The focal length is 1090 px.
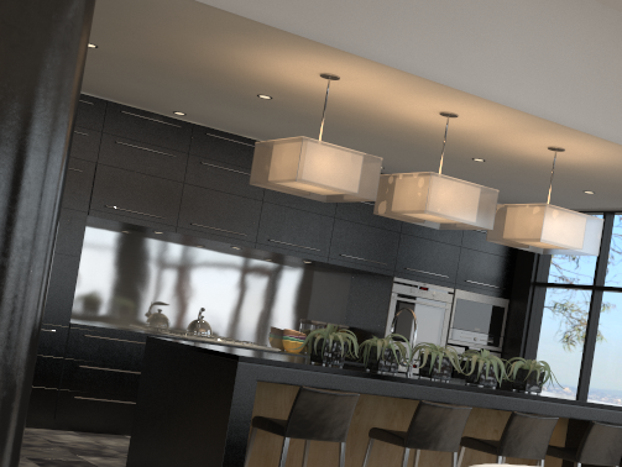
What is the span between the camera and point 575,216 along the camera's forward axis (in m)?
7.14

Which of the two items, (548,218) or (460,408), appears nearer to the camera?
(460,408)

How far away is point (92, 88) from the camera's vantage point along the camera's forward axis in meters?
8.10

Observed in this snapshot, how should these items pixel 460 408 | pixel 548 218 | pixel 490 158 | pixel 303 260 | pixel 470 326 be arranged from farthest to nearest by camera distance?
1. pixel 470 326
2. pixel 303 260
3. pixel 490 158
4. pixel 548 218
5. pixel 460 408

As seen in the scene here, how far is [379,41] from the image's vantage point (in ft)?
19.6

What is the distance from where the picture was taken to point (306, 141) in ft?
19.9

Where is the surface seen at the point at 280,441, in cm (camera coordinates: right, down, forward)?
(-18, 121, 631)

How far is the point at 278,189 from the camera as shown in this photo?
660cm

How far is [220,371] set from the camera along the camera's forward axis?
5659 millimetres

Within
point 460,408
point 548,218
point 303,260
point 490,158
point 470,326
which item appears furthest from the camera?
point 470,326

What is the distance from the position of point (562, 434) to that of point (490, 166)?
87.3 inches

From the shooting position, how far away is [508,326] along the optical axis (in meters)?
10.5

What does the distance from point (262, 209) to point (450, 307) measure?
2.18 metres

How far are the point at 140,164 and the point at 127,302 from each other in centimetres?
131

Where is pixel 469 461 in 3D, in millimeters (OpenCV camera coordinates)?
(1040, 1500, 7049)

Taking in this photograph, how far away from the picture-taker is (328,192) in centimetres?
649

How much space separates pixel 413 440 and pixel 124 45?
2859 mm

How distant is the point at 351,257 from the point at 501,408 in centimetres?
333

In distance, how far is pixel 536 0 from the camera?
6556mm

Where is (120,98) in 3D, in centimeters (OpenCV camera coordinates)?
(-140, -99, 830)

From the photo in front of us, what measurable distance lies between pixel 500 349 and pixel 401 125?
3.70m

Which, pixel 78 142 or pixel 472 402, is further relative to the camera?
pixel 78 142

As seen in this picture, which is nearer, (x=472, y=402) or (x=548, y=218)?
(x=472, y=402)
